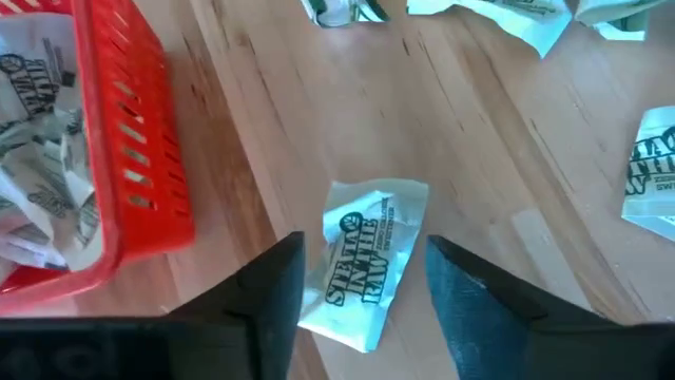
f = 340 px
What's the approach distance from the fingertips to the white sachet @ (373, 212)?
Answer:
10 mm
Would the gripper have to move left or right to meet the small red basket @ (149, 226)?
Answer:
Left
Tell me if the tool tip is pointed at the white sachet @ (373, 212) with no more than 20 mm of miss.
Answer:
Yes
